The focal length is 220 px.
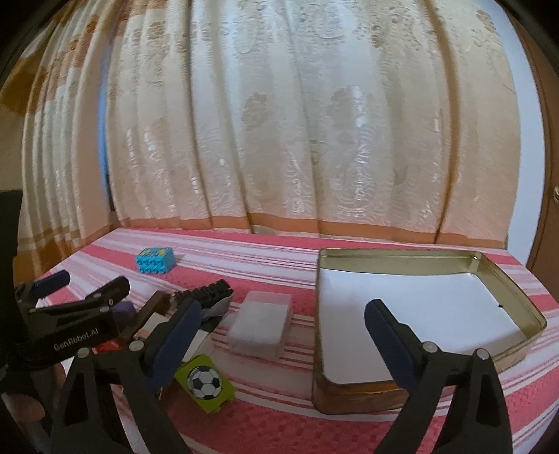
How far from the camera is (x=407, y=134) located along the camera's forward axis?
325 mm

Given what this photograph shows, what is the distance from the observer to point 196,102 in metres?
0.351

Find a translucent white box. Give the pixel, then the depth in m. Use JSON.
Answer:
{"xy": [260, 323], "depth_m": 0.199}

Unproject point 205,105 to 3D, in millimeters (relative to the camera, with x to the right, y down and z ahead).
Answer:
(-154, -273, 352)

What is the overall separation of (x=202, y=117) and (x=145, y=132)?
0.196m

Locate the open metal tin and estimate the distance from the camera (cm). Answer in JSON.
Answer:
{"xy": [401, 265], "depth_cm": 28.4}

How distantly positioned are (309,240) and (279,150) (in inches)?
7.41

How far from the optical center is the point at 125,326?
0.577ft

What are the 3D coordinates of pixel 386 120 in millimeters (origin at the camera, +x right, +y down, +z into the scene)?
(190, -218, 311)

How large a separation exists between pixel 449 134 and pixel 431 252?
24.8cm

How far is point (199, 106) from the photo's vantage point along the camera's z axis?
354 millimetres

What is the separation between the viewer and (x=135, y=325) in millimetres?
180

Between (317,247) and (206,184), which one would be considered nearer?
(317,247)

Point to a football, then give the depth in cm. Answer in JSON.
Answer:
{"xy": [206, 382], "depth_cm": 12.2}

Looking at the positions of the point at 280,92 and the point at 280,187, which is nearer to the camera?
the point at 280,92

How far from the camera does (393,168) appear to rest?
0.354 meters

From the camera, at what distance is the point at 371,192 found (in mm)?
382

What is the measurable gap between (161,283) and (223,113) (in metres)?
0.345

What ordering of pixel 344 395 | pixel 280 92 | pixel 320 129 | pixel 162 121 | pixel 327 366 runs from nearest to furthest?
1. pixel 344 395
2. pixel 327 366
3. pixel 280 92
4. pixel 320 129
5. pixel 162 121

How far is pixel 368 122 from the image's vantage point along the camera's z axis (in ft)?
1.058
